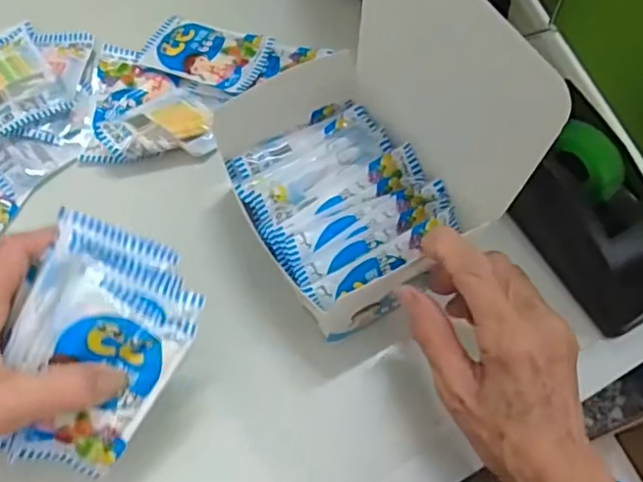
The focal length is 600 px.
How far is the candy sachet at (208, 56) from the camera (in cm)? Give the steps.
Opposite edges: (145, 44), (265, 69)
Physical size ≈ 9.9 cm
Size in the image = sqrt((265 - 145)^2 + (69 - 44)^2) = 123 px
Distance from the camera = focal length * physical size / size in the image = 600 * 9.9 / 123 = 48.3 cm
